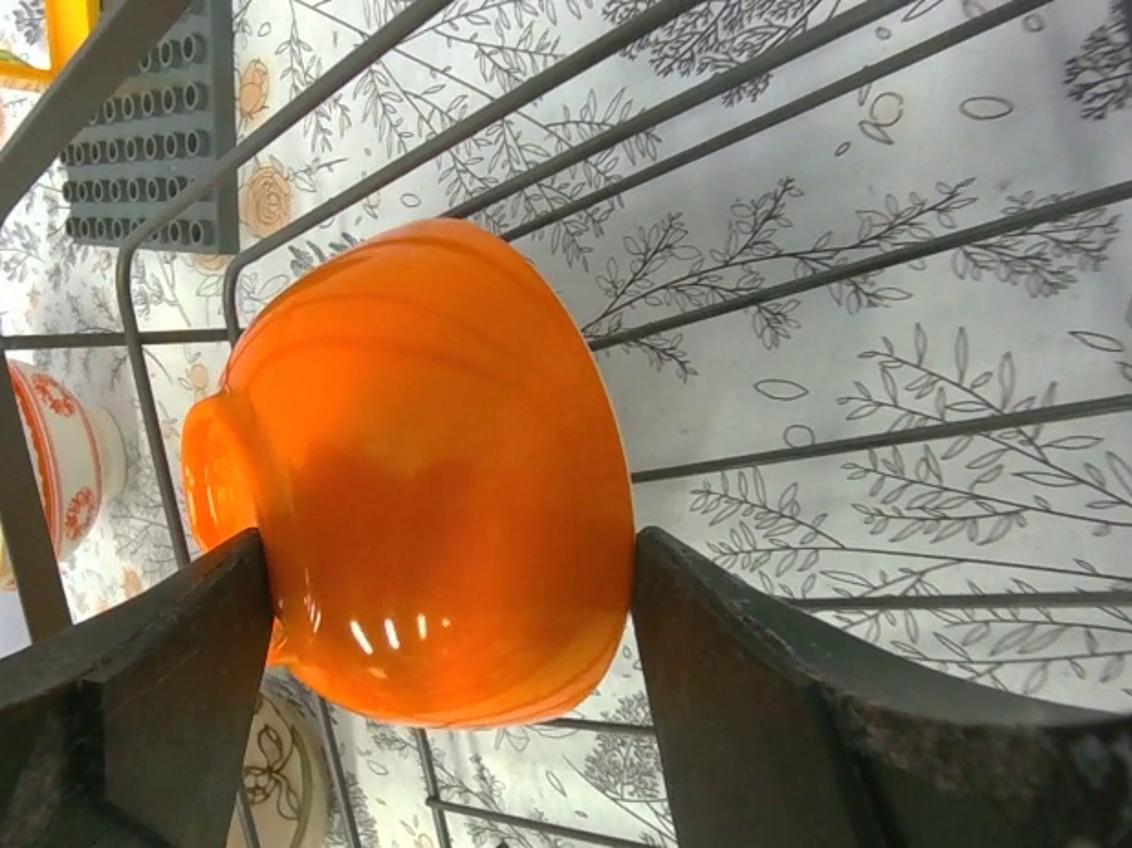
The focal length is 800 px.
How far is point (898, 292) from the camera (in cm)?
15.5
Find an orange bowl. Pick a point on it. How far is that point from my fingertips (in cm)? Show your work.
Where the fingertips would meet: pixel (452, 546), depth ≈ 14.9 cm
Orange bowl: pixel (402, 438), depth ≈ 12.7 cm
Ahead = object depth - fingertip depth = 12.7 - 14.9 = -2.2 cm
Right of the fingertips ≈ -0.8 cm
Down from the fingertips ≈ -2.0 cm
Total distance = sqrt(ahead^2 + right^2 + down^2) = sqrt((-2.2)^2 + (-0.8)^2 + (-2.0)^2) = 3.1 cm
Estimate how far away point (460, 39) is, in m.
0.215
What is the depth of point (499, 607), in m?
0.128
